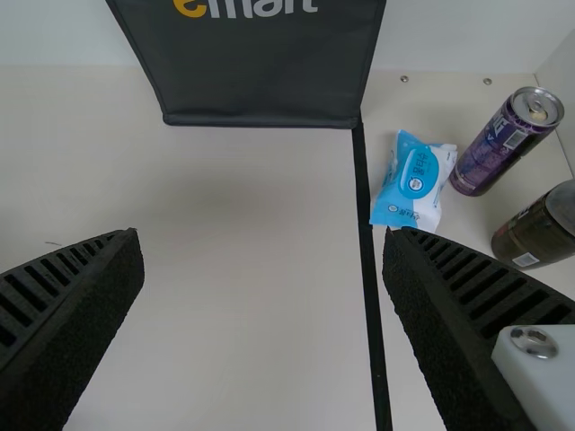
Prompt: Teleop here, how wide is the purple can so I can set the jaws?
Response: 2.1 inches

